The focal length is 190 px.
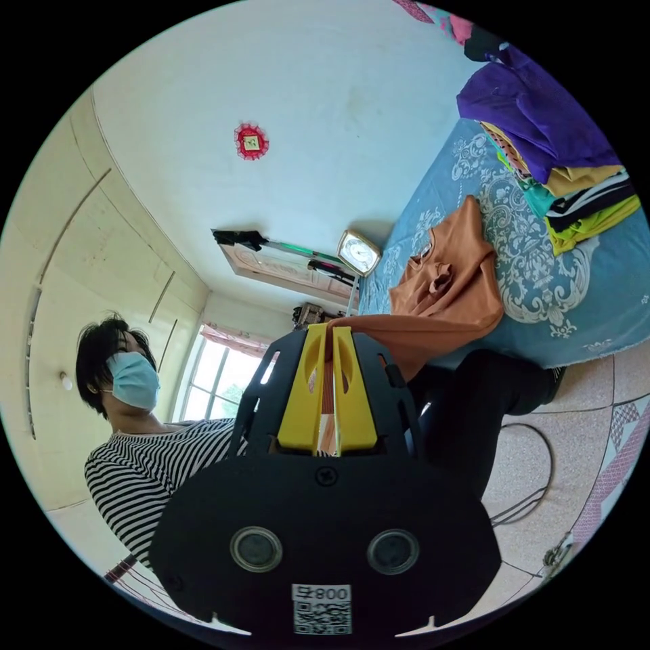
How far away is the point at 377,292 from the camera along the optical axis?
1629mm

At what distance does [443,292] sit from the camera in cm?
60.8

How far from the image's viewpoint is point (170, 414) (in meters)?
3.679

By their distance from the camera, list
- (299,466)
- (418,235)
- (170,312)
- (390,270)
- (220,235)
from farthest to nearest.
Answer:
(170,312), (220,235), (390,270), (418,235), (299,466)

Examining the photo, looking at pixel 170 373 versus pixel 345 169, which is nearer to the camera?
pixel 345 169

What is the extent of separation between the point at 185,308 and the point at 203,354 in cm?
137.6

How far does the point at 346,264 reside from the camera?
2175 mm

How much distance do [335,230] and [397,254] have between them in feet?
2.804

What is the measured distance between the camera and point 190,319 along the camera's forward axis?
4.025 meters

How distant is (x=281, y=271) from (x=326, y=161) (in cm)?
213.4

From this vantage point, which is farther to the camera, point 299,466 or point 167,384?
point 167,384

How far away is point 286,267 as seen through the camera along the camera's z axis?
112.79 inches

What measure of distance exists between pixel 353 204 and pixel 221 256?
253.3 centimetres

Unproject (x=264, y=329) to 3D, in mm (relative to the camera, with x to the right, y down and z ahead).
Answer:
(-1553, -11, 4500)

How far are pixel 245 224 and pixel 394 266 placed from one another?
186.3cm

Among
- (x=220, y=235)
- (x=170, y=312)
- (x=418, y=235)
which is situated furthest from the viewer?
(x=170, y=312)

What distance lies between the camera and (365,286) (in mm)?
2079

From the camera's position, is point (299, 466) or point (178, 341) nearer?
point (299, 466)

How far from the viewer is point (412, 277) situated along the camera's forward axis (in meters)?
1.002

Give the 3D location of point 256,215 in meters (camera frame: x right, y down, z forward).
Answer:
(-0.807, -1.295, 1.854)

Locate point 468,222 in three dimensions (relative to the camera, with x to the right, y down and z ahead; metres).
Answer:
(0.480, -0.366, 0.483)

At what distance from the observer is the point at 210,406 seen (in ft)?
13.753

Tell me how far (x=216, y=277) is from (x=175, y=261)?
100.1cm
